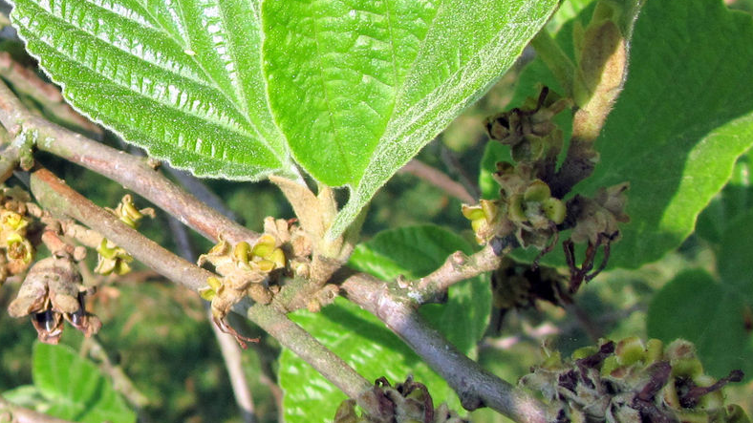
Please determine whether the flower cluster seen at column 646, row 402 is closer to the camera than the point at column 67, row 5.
Yes.
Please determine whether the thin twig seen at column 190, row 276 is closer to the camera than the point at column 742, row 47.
Yes.
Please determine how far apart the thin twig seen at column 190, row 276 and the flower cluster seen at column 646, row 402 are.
6.2 centimeters.
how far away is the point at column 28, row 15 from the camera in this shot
20.0 centimeters.
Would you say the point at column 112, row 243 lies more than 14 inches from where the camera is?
No.
